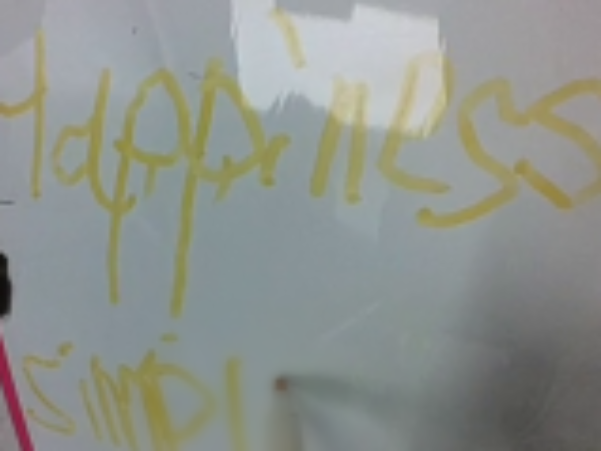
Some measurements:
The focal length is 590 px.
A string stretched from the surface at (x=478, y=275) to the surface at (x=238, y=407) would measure 7.3 centimeters.
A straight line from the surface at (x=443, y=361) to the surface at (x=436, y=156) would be 4.7 centimeters long.
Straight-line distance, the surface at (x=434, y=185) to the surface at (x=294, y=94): 3.5 centimeters.
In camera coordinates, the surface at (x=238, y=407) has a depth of 15.1 centimeters.
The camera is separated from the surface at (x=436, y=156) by 11.7 centimeters.
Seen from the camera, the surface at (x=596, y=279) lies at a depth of 11.3 centimeters.
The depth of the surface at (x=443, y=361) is 12.9 centimeters.
